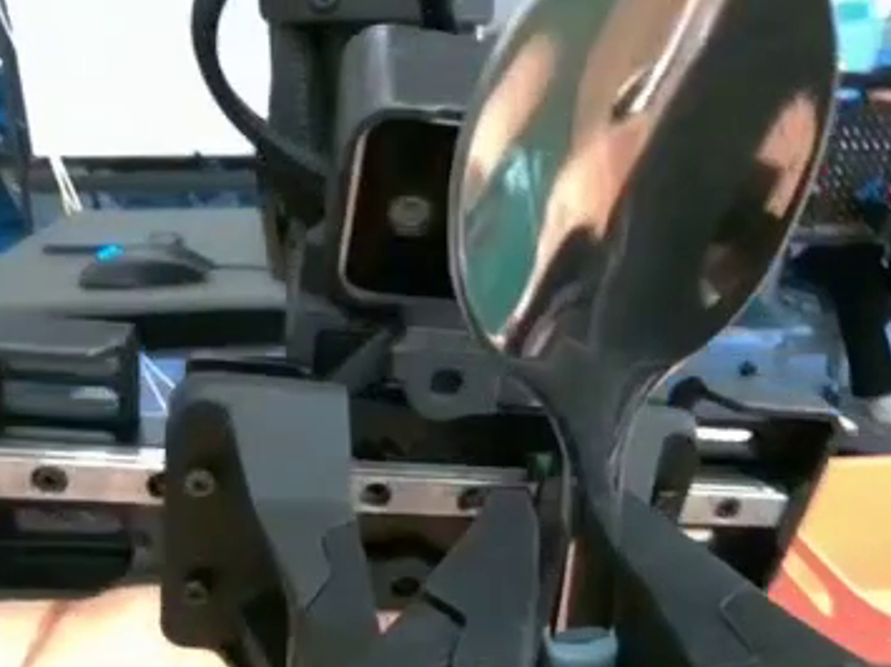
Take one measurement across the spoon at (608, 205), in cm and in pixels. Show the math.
True size ≈ 3.9 cm
Endpoints: (457, 149), (770, 266)
Apparent size = sqrt((770 - 457)^2 + (266 - 149)^2) = 334 px
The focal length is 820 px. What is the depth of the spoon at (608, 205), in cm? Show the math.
Depth = focal length * true size / apparent size = 820 * 3.9 / 334 = 9.6 cm
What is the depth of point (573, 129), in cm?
9.1
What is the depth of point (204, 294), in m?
0.808
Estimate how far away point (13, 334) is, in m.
0.144
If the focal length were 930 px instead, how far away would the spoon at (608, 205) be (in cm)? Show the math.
Depth = focal length * true size / apparent size = 930 * 3.9 / 334 = 10.9 cm
